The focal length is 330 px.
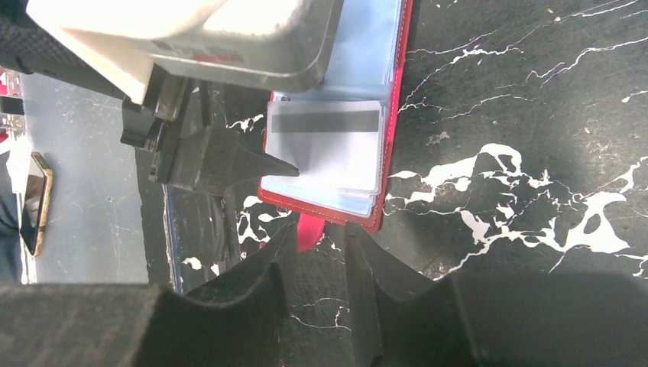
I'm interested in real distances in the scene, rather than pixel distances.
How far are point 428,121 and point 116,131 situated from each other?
1.234 feet

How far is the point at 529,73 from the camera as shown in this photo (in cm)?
16.2

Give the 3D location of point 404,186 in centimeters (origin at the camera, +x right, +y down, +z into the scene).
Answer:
(4.8, 0.0, 20.0)

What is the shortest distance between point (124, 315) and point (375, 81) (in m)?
0.19

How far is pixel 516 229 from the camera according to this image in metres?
0.17

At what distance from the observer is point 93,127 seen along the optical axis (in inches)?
17.10

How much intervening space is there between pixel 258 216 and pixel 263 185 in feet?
0.10

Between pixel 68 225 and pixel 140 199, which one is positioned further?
pixel 68 225

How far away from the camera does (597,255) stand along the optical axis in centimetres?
15.0

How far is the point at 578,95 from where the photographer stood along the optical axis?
15.2 cm

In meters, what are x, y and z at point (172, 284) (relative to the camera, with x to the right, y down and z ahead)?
(-0.157, 0.100, 0.340)

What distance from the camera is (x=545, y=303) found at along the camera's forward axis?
1.40 inches

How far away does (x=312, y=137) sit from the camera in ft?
0.74

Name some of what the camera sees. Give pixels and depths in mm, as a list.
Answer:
- holder (328, 157): 220 mm

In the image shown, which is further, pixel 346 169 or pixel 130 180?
pixel 130 180

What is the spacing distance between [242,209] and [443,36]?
19.6 cm

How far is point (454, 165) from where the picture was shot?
18.4 cm

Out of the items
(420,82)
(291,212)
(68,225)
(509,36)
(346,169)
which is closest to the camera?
(509,36)
